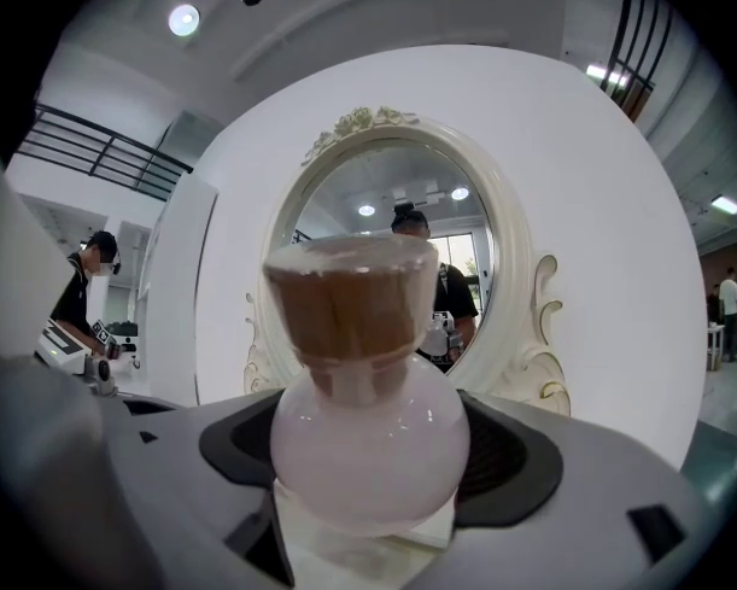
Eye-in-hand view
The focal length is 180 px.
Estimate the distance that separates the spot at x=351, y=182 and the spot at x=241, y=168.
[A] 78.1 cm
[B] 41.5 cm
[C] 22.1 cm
A
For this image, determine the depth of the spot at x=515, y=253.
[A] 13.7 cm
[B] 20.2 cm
B
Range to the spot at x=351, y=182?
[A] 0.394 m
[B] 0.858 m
A
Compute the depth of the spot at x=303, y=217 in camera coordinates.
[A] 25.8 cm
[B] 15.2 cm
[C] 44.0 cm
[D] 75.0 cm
C
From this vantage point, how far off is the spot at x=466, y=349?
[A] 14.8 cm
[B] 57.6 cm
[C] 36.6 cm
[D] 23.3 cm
D
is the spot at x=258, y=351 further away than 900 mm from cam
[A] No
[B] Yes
A
